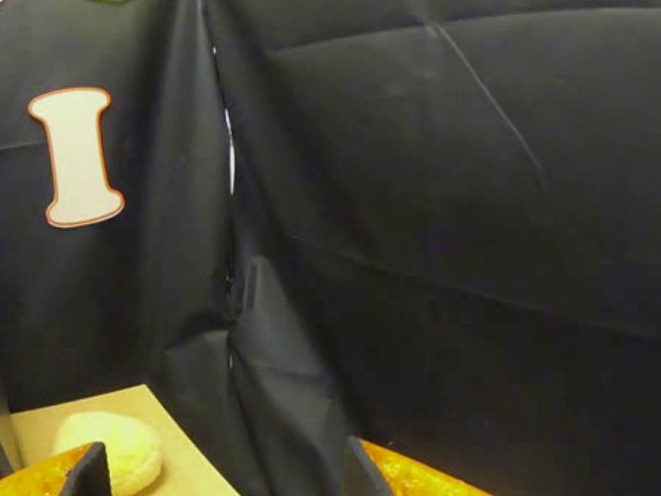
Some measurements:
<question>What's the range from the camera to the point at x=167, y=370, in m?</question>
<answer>1.070 m.</answer>
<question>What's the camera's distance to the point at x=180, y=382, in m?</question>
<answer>1.076 m.</answer>
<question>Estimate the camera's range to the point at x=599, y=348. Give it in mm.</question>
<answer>494 mm.</answer>
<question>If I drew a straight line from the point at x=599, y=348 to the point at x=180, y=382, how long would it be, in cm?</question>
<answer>93.4 cm.</answer>
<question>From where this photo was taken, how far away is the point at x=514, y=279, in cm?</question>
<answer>56.7 cm.</answer>
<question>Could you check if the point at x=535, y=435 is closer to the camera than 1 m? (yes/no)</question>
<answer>Yes.</answer>
